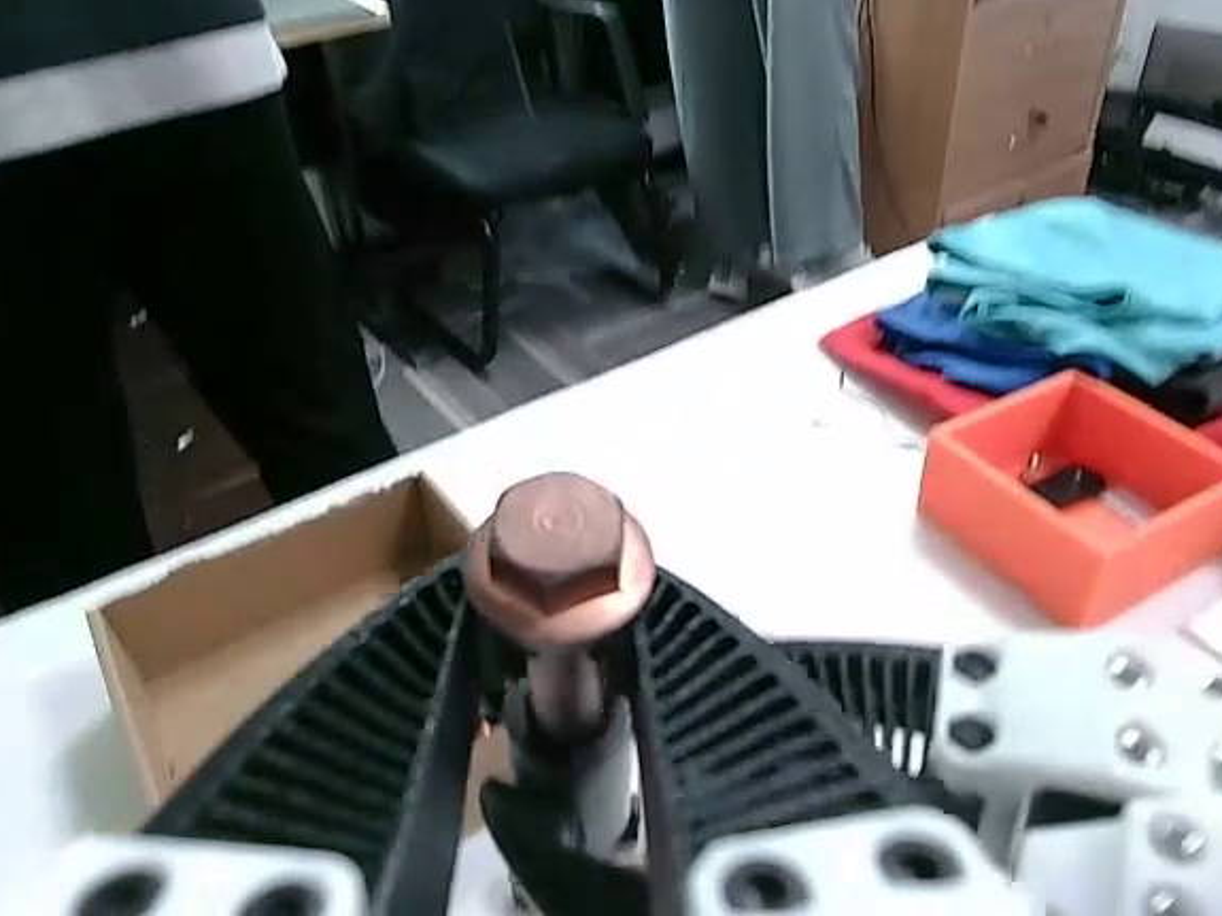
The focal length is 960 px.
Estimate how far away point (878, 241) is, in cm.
189.0
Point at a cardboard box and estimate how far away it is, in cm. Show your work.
Location: (200, 649)
Endpoints: (118, 714), (383, 488)
Size in pixels = sqrt((383 - 118)^2 + (714 - 488)^2) = 348 px
Physical size ≈ 14.3 cm
Depth = focal length * physical size / size in pixels = 960 * 14.3 / 348 = 39.4 cm
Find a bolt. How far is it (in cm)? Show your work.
Location: (553, 523)
Endpoints: (556, 475), (556, 611)
Size in pixels = 611 - 475 = 136 px
Physical size ≈ 1.7 cm
Depth = focal length * physical size / size in pixels = 960 * 1.7 / 136 = 12.0 cm
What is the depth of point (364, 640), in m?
0.11
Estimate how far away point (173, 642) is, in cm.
42.4
